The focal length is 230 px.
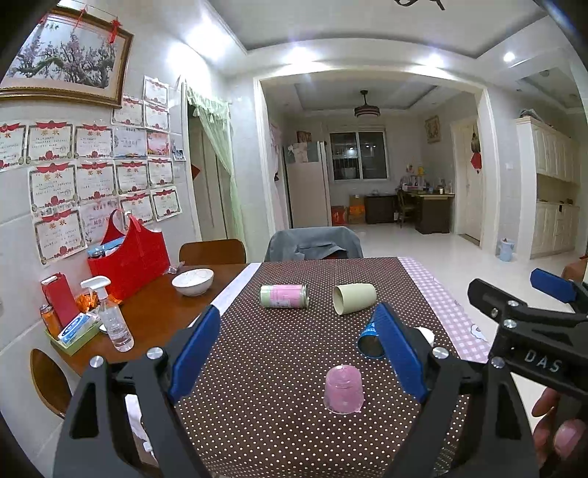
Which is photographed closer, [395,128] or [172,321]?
[172,321]

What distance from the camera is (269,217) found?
8.555 feet

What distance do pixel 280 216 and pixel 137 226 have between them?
7.785 ft

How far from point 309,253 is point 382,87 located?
352.1 centimetres

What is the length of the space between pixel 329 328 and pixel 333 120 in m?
5.09

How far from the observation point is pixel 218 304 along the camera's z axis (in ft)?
2.24

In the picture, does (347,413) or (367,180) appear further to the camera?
(367,180)

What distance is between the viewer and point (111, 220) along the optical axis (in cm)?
84.4

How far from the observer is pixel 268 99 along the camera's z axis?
109.36 inches

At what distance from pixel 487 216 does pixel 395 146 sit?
286.1 cm

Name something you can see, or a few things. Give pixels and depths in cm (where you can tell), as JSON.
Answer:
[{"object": "box tray", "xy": [76, 345]}, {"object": "cream cup", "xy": [354, 298], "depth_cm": 54.9}, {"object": "red bag", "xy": [129, 259], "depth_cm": 77.6}, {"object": "pink-green can", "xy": [283, 295], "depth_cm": 61.1}, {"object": "blue can", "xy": [369, 340], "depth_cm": 39.7}, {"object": "spray bottle", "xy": [112, 318], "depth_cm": 42.4}]

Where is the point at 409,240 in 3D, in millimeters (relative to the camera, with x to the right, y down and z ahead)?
(1854, -91, 3360)

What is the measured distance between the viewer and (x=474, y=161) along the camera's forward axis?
2718 mm

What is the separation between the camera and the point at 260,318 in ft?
1.95

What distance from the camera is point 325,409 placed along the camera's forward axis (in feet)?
0.99

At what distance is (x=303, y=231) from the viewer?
123.9 centimetres

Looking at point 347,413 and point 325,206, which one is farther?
point 325,206

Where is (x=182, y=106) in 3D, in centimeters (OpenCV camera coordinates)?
(-90.5, -111.5, 138.8)
